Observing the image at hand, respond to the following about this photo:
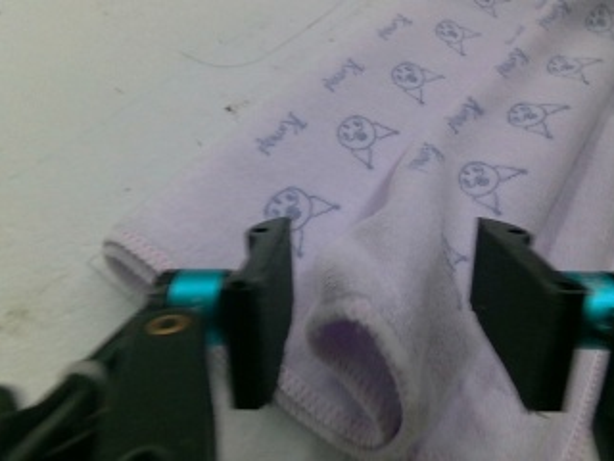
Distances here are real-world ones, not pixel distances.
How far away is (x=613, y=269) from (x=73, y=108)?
0.26m

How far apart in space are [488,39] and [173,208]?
21.4 cm

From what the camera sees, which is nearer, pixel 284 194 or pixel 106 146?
pixel 284 194

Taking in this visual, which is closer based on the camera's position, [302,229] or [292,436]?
[292,436]

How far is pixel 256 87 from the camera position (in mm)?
223

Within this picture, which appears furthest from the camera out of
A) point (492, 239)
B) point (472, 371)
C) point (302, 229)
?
point (302, 229)

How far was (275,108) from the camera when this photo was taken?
0.20m

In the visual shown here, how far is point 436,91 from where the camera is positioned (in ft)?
0.71

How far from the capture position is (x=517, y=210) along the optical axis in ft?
0.55

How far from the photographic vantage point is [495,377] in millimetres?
128

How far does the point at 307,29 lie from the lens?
25.0cm

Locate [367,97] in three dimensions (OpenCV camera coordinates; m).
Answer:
(0.031, -0.068, 0.210)

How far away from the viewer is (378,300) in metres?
0.10

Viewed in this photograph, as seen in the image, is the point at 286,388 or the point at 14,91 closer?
the point at 286,388

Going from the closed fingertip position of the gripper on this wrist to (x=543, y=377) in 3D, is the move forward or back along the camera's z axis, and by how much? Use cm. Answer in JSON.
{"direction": "back", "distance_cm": 4.1}

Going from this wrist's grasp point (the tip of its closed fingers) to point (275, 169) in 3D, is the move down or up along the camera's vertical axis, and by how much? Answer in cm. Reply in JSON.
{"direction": "up", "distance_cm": 3.3}

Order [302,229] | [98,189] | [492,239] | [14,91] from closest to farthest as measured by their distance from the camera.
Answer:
1. [492,239]
2. [302,229]
3. [98,189]
4. [14,91]

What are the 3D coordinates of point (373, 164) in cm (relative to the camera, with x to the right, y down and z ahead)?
(3.0, -3.0, 18.7)

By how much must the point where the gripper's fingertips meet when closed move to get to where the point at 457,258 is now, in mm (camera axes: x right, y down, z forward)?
(36, 3, 38)

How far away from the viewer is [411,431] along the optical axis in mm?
93

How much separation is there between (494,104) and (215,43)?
157 mm

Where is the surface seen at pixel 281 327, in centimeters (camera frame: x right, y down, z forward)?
(-0.5, 2.0, 8.9)

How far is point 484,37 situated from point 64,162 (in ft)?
0.79

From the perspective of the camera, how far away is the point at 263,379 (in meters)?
0.08

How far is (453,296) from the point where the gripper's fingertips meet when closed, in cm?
4.0

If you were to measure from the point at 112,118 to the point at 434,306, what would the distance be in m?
0.17

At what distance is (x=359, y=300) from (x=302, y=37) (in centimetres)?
19.9
